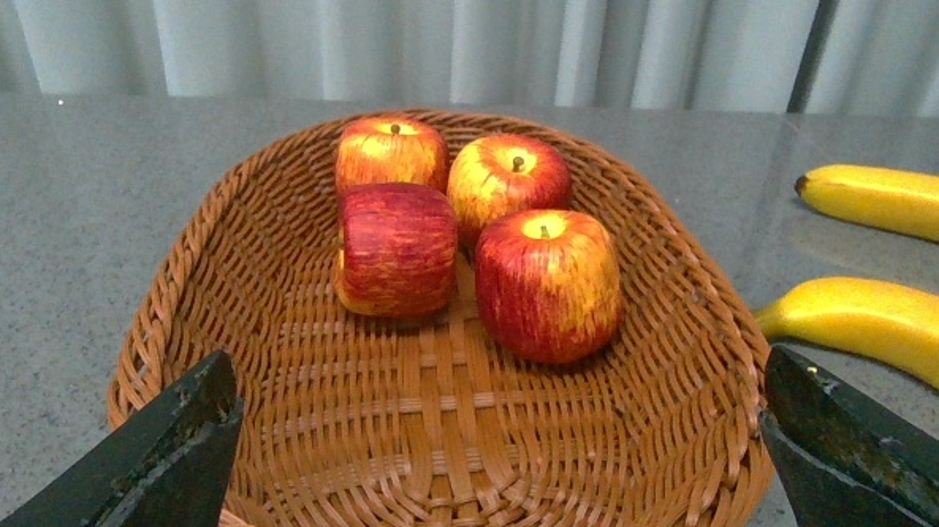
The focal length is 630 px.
How should I move, left or right, to get my gripper in line with the banana at (x=884, y=198)?

I'm going with right.

How far should the end effector advance along its axis to be level with the banana at (x=884, y=198)? Measure in inches.

Estimated 11.8 in.

